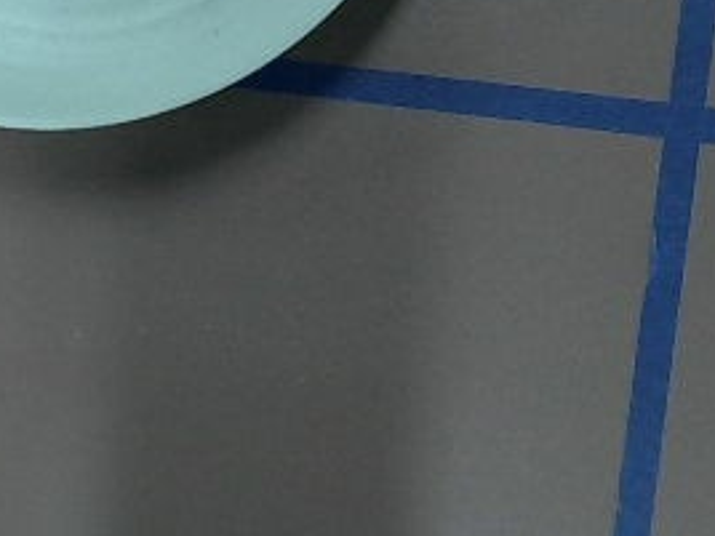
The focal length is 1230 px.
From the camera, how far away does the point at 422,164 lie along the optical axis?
14.23 inches

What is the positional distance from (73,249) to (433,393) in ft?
0.381

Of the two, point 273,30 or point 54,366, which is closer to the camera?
point 273,30

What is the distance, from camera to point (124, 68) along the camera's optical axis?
351mm

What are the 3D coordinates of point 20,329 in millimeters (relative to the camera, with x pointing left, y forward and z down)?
(103, 374, 19)

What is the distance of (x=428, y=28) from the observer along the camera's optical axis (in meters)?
0.359

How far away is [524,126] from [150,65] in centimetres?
10.9

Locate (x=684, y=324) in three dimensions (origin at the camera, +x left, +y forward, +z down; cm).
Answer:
(-9.2, 35.8, 1.5)

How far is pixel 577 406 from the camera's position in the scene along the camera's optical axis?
1.188ft

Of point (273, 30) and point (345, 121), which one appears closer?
point (273, 30)

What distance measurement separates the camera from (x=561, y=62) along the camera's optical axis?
0.356 m

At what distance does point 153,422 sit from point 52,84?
0.106 m

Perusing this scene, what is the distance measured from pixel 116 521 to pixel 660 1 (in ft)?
0.726

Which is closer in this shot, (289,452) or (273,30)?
(273,30)

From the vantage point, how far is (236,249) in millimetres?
367

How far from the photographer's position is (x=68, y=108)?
13.45 inches

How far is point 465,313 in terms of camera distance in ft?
1.191

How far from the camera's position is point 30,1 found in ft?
1.185

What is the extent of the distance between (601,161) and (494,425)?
0.268 feet

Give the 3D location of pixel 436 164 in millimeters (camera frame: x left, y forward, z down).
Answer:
(-23, 361, -31)

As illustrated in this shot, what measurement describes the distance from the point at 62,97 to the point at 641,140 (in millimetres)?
166
